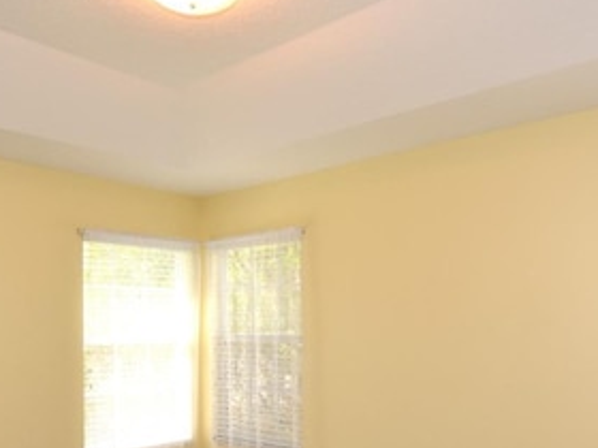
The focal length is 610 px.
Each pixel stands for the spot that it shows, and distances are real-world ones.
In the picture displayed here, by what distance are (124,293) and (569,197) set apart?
2.79m

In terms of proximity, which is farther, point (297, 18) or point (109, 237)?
point (109, 237)

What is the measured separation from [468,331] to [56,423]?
252 centimetres

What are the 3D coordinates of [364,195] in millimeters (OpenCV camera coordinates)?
(389, -155, 3793)

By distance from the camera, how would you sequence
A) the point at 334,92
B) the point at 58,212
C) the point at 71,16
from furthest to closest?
the point at 58,212 > the point at 334,92 > the point at 71,16

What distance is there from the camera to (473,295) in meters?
3.24

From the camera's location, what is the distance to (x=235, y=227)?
14.8ft

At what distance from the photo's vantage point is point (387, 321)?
356 cm

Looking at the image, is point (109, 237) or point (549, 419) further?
point (109, 237)

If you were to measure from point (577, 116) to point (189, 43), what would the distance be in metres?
1.83

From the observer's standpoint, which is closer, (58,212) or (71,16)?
(71,16)

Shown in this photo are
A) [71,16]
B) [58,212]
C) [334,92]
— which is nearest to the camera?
[71,16]

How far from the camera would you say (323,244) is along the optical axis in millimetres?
3949

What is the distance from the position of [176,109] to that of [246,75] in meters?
0.61

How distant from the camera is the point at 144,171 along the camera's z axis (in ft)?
13.1

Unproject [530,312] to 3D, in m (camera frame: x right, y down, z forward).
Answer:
(1.14, 0.45, 3.03)

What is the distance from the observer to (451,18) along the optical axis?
8.56 ft

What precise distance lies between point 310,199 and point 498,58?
5.50 feet

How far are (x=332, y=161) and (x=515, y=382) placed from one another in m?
1.68

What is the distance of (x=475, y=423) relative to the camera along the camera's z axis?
3127mm

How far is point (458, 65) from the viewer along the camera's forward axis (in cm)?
276

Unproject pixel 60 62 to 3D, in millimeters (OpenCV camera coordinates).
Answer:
(-1155, -760, 3047)

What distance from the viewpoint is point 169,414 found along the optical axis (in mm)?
4283
